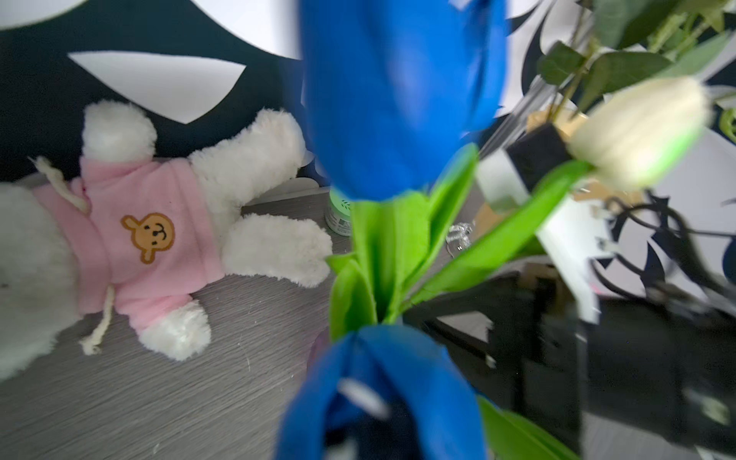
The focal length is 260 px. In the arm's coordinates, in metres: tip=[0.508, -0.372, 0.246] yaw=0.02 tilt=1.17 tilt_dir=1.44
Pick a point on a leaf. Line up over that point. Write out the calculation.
Leaf: pixel (563, 61)
Spot straight below the gripper: (301, 412)
Offset right in the image ≈ 0.149 m
Offset up in the image ≈ 0.217 m
Image right, in the arm's axes = (cos(yaw), sin(yaw)) = (cos(0.02), sin(0.02)) = (1.000, 0.020)
Image up, in the arm's axes = (-sin(yaw), cos(yaw)) = (-0.020, 1.000)
Move = offset right × image right + offset up × image up = 0.149 × (1.000, 0.020) + 0.217 × (-0.020, 1.000) = (0.145, 0.220) m
New position = tip + move = (0.508, -0.372) + (0.145, 0.220) = (0.653, -0.152) m
Length of the move = √(0.145² + 0.220²) = 0.263 m
Lined up already (within 0.02 m)? 0.263 ≥ 0.02, so no
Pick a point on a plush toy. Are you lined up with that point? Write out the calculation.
Plush toy: pixel (124, 238)
Spot straight below the gripper: (301, 412)
Offset right in the image ≈ -0.170 m
Offset up in the image ≈ 0.100 m
Image right, in the arm's axes = (cos(yaw), sin(yaw)) = (cos(0.02), sin(0.02)) = (1.000, 0.020)
Image up, in the arm's axes = (-sin(yaw), cos(yaw)) = (-0.020, 1.000)
Move = offset right × image right + offset up × image up = -0.170 × (1.000, 0.020) + 0.100 × (-0.020, 1.000) = (-0.172, 0.097) m
New position = tip + move = (0.508, -0.372) + (-0.172, 0.097) = (0.336, -0.275) m
Length of the move = √((-0.172)² + 0.097²) = 0.197 m
Lined up (within 0.02 m)? 0.197 ≥ 0.02, so no
